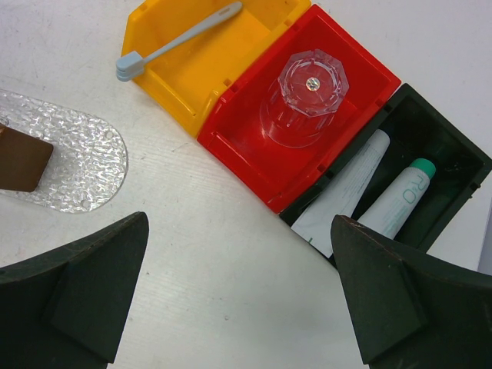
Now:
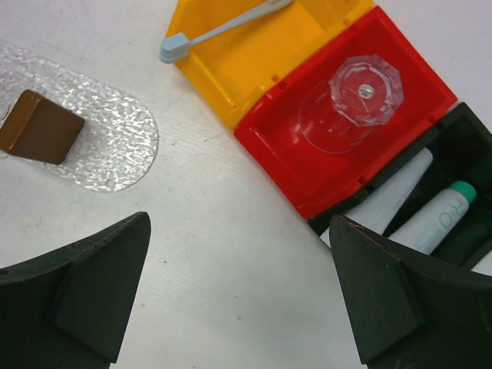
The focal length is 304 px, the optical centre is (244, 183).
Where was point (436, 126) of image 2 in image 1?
[384, 108]
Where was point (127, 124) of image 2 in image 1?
[95, 145]
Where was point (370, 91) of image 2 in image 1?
[317, 83]
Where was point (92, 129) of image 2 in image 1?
[62, 153]
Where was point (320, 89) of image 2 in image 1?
[273, 88]
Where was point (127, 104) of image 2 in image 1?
[93, 126]
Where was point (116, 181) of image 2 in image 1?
[91, 201]
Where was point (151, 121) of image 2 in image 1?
[118, 138]
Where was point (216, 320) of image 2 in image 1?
[204, 324]
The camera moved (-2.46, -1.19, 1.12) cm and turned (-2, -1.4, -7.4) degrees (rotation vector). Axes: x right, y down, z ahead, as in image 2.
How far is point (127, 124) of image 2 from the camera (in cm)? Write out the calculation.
Match in image 1: (95, 145)
Lens distortion: small
Without the rotation = (95, 145) rotated by (2, 1.4, 7.4) degrees = (110, 116)
Parallax in x = 110 - 127 = -17 px
Pixels from centre = 110 - 244 = -134 px
Depth = (focal length * move right - pixels from centre * move ahead) / parallax = (304 * (-2.46) - (-134) * 1.12) / (-17) = (-747.84 - (-150.08)) / (-17) = -597.76 / (-17) = 35.2 cm
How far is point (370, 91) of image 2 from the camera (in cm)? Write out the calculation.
Match in image 1: (317, 83)
Lens distortion: small
Without the rotation = (317, 83) rotated by (2, 1.4, 7.4) degrees = (339, 81)
Parallax in x = 339 - 370 = -31 px
Pixels from centre = 339 - 244 = 95 px
Depth = (focal length * move right - pixels from centre * move ahead) / parallax = (304 * (-2.46) - 95 * 1.12) / (-31) = (-747.84 - 106.4) / (-31) = -854.24 / (-31) = 27.6 cm
